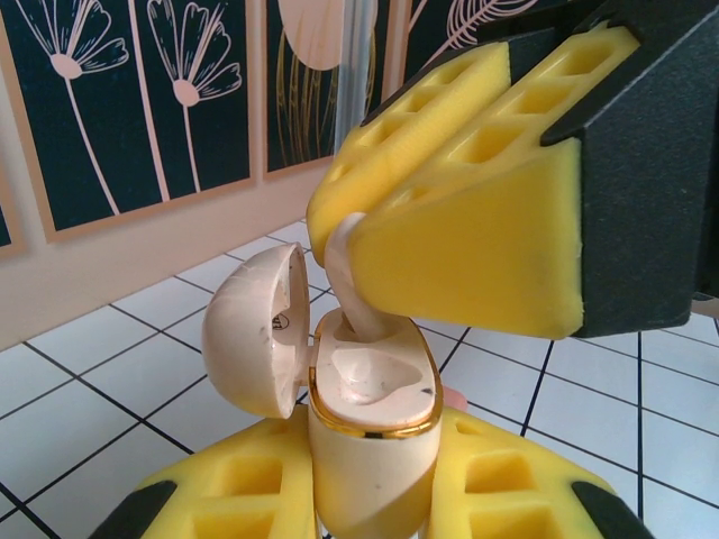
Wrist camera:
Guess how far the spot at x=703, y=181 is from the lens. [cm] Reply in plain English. About 7.5cm.
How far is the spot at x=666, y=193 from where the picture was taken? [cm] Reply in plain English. Estimated at 7.2cm.
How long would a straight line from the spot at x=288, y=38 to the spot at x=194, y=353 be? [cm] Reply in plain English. Best guess: 51.7cm.
